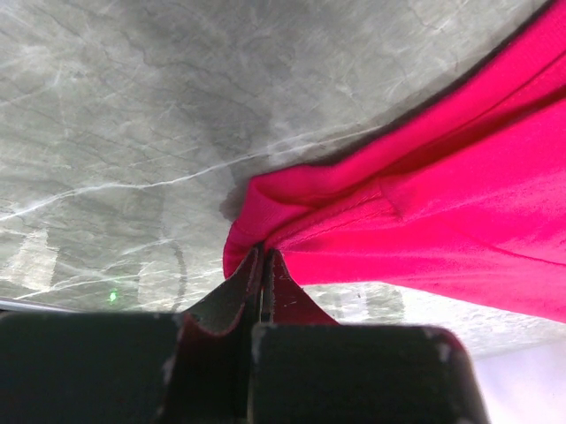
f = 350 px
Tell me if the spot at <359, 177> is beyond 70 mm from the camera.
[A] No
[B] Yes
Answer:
[B]
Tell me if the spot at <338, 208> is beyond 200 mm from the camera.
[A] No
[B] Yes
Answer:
[A]
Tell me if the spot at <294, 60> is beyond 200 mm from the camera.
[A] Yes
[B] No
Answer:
[B]
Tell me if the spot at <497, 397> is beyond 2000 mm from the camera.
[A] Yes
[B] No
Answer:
[B]
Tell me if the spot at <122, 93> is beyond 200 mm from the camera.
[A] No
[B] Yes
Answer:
[A]
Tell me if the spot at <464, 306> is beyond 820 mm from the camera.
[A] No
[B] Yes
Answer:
[A]
